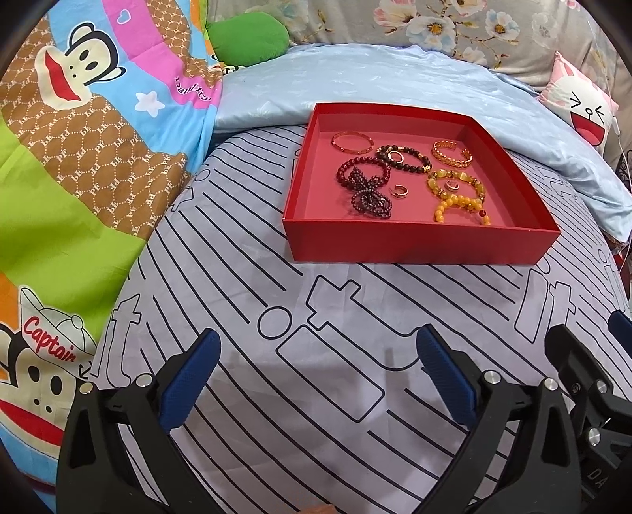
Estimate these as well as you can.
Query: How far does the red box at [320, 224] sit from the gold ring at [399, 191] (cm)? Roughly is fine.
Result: approximately 13 centimetres
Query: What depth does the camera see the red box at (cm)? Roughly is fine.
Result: approximately 16 centimetres
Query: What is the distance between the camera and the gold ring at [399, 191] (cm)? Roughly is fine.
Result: approximately 24 centimetres
